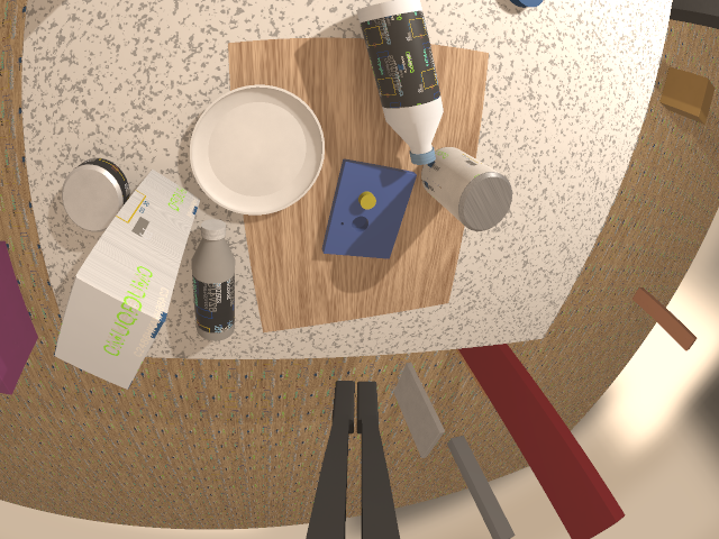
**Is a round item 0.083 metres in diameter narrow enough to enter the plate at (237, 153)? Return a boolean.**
True

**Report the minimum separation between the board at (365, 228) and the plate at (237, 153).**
0.026 metres

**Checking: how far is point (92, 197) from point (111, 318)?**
0.209 metres

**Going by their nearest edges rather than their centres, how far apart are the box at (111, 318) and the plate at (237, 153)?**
0.014 metres

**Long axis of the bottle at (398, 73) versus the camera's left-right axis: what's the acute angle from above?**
75 deg

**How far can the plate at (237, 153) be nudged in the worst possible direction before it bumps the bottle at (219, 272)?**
0.015 metres

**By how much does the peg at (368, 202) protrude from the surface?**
0.010 metres

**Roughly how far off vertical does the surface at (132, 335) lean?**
90 deg

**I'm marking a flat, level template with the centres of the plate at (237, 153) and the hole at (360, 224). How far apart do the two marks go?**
0.162 metres

